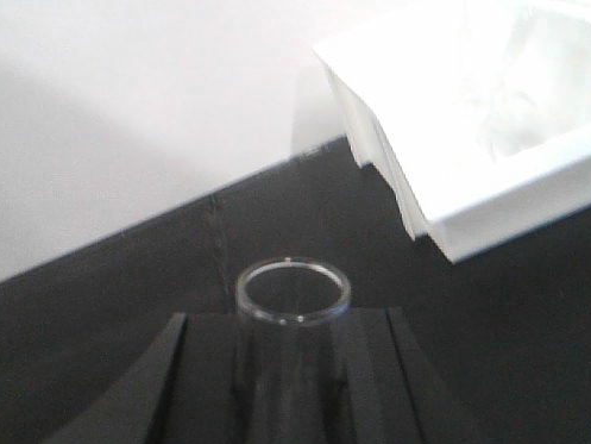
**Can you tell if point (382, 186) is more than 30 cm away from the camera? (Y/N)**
Y

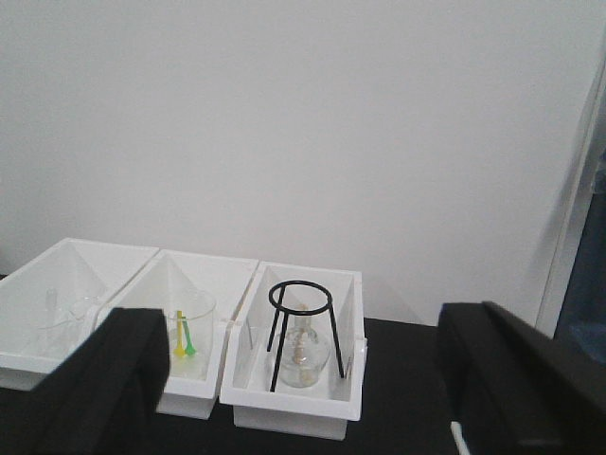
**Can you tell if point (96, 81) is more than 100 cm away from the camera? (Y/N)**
N

